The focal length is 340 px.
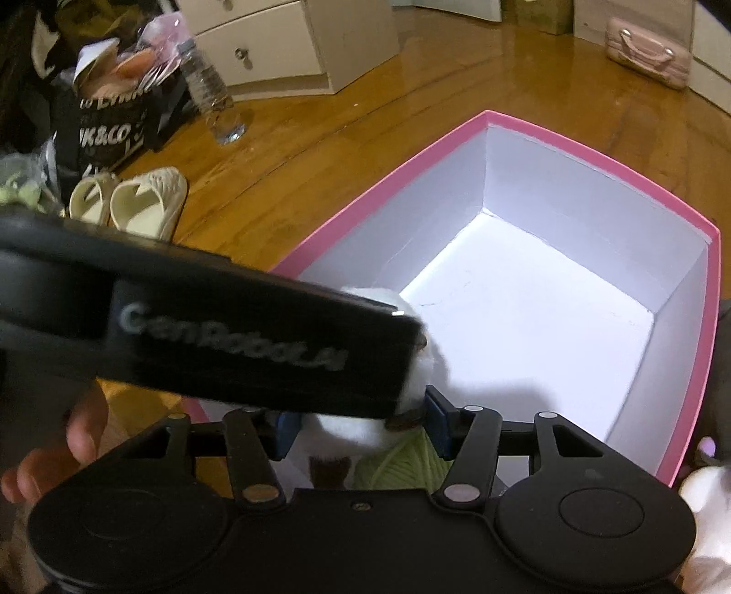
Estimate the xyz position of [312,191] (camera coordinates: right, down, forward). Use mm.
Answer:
(-57, -150, 381)

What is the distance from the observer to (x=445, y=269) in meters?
0.281

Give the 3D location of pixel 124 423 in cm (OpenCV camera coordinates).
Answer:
(-23.3, 10.3, 26.5)

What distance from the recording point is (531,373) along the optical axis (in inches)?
8.70

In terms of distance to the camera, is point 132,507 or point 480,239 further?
point 480,239

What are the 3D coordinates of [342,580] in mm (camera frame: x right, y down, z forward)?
(-2, 37, 38)

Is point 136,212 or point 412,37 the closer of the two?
point 136,212

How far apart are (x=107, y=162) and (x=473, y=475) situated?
34.88 inches

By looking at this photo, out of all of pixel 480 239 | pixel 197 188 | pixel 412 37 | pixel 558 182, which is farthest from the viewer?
pixel 412 37

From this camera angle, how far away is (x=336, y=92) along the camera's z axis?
1.771ft

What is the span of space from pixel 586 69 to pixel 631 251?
0.708 meters

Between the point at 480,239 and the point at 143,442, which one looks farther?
the point at 480,239

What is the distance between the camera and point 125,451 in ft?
0.215

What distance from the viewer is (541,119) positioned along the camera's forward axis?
1.299ft

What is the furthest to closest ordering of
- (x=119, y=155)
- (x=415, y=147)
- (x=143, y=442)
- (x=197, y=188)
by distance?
1. (x=119, y=155)
2. (x=197, y=188)
3. (x=415, y=147)
4. (x=143, y=442)

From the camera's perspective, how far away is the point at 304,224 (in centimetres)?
35.2

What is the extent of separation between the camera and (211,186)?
1.468ft

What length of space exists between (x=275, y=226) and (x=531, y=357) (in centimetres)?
28.8

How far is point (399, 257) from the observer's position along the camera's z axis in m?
0.257

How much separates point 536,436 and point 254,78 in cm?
74.9

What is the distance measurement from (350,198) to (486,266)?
170mm

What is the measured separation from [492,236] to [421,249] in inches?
3.02

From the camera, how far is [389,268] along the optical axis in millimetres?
255
